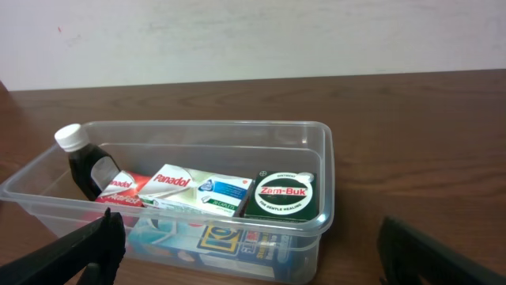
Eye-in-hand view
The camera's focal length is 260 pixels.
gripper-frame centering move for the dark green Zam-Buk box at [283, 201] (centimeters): right: 3.0 / down: 8.0
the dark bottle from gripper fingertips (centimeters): 29.1
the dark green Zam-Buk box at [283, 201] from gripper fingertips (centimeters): 15.1
